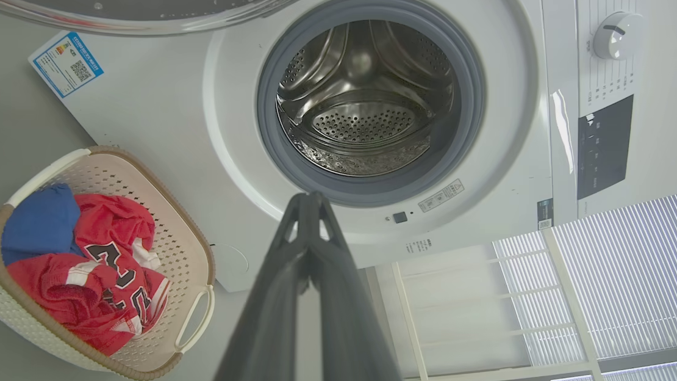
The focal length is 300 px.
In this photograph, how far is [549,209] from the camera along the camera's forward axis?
1.702ft

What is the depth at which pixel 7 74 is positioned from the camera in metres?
0.417

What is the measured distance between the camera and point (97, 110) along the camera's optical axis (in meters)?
0.470

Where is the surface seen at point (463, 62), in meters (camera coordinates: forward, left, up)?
(0.408, -0.169, 0.175)

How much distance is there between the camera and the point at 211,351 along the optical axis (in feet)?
2.194

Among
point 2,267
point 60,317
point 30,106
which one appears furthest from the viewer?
point 30,106

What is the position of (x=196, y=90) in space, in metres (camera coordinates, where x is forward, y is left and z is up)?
(0.436, 0.217, 0.152)

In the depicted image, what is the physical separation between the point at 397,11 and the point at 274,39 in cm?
17.2

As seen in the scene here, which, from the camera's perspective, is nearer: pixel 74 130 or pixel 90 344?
pixel 90 344

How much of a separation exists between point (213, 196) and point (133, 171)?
0.467ft

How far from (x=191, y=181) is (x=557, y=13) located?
601mm

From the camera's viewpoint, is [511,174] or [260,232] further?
[260,232]

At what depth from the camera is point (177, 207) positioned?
1.637 feet

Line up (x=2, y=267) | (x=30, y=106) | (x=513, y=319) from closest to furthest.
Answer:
(x=2, y=267) < (x=30, y=106) < (x=513, y=319)

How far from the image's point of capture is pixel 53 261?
1.107ft

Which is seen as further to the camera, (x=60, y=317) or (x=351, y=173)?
(x=351, y=173)

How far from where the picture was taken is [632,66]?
1.315ft

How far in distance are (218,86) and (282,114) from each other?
10.9cm

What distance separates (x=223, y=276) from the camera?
0.705 meters

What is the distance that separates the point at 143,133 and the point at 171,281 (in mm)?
268

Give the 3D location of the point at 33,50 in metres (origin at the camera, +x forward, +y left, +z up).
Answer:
(0.459, 0.532, 0.243)

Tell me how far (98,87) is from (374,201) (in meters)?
0.502

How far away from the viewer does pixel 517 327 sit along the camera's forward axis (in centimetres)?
176.4
